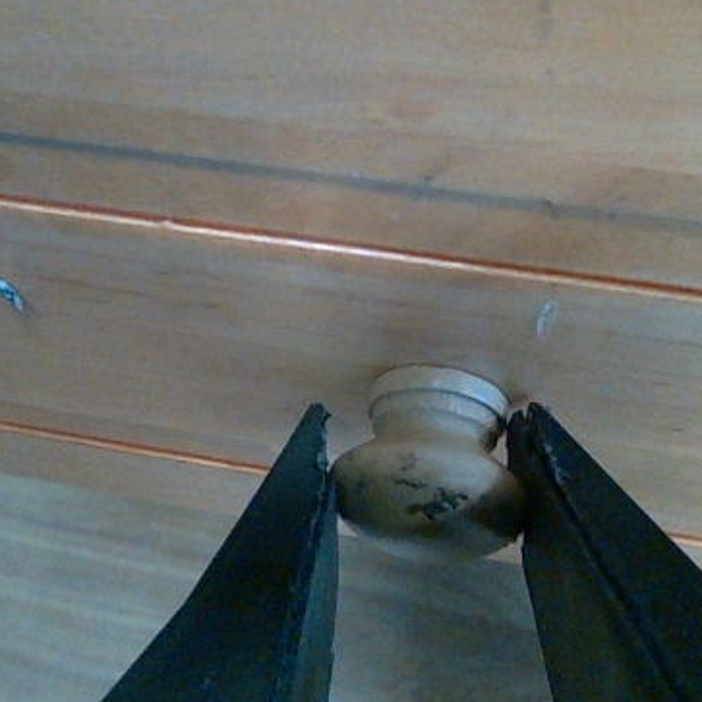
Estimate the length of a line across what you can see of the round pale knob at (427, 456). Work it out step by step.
True size ≈ 2.2 cm
Edge pixels: (427, 366), (427, 559)
Size in pixels = 559 - 366 = 193 px
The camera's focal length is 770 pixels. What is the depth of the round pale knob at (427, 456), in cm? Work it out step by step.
Depth = focal length · true size / size in pixels = 770 · 2.2 / 193 = 8.8 cm
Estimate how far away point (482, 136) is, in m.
0.065
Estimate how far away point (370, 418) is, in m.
0.105
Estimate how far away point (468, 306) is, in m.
0.084
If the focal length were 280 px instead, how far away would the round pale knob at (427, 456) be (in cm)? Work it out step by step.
Depth = focal length · true size / size in pixels = 280 · 2.2 / 193 = 3.2 cm
